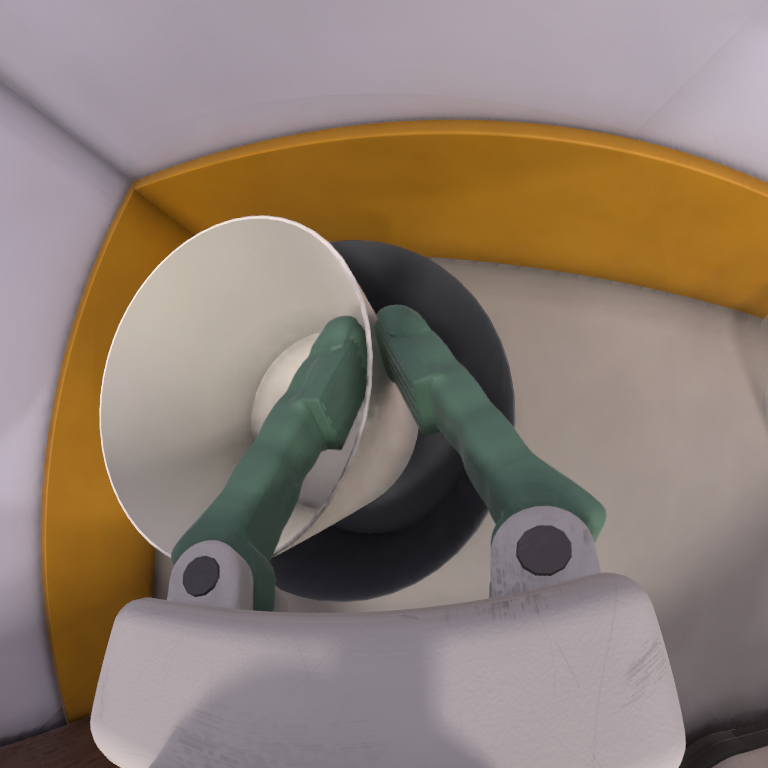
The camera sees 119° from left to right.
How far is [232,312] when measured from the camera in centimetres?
21.2

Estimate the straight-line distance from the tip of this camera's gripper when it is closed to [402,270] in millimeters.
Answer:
145

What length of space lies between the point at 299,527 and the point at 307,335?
0.140 metres

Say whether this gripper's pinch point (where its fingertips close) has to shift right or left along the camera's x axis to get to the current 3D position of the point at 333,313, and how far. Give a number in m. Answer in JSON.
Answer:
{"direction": "left", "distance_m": 0.030}

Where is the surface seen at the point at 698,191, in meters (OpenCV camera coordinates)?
(0.200, -0.123, 0.152)

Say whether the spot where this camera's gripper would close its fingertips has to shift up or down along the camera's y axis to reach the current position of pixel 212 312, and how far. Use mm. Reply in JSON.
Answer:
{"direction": "up", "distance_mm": 28}

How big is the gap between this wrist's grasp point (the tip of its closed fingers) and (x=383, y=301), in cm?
18.7

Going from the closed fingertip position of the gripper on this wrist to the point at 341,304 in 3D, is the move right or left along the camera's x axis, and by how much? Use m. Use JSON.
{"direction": "left", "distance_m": 0.022}

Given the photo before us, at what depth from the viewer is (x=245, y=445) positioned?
0.255m

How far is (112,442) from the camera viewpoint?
151 mm

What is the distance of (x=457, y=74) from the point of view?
153 mm

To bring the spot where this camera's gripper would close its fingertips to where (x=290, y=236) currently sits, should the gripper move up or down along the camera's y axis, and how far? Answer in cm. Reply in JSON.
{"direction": "up", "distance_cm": 4.9}

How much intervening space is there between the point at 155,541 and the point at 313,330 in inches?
7.02

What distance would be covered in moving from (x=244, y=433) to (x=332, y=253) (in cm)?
17.7

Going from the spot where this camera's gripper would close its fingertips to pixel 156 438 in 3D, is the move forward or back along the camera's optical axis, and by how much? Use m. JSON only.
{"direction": "forward", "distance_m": 0.045}

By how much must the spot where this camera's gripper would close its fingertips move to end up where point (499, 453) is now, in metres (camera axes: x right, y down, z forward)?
(0.027, 0.029, -0.062)

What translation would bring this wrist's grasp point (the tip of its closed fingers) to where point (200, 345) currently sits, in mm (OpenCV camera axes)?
(-111, -9, 75)

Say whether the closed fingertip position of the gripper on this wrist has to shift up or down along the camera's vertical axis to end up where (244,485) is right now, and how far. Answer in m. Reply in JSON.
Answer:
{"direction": "down", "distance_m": 0.039}

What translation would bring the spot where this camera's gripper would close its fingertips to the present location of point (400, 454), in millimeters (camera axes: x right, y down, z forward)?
(11, 51, 54)

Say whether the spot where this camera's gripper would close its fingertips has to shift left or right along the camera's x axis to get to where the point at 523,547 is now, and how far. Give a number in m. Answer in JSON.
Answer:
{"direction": "right", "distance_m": 0.025}
